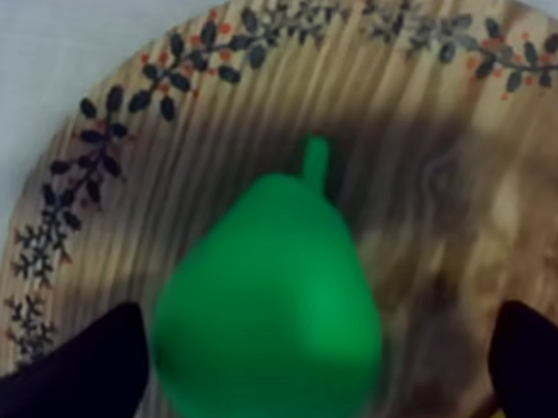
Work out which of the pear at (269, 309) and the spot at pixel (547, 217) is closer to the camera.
the pear at (269, 309)
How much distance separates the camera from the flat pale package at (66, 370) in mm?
I'd need a view that shows the flat pale package, and this one doesn't.
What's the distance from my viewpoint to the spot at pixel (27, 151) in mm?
193 mm
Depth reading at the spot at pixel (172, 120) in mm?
179 mm
